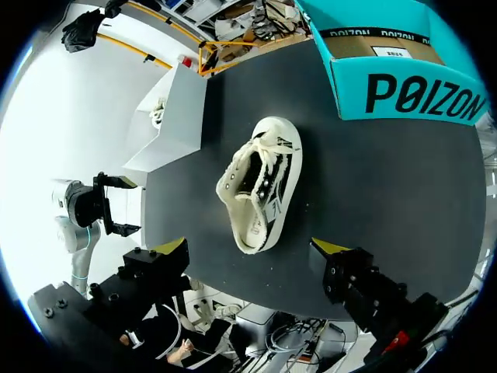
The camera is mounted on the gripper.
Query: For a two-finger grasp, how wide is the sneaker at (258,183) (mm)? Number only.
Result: 122
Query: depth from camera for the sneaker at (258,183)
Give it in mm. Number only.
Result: 228
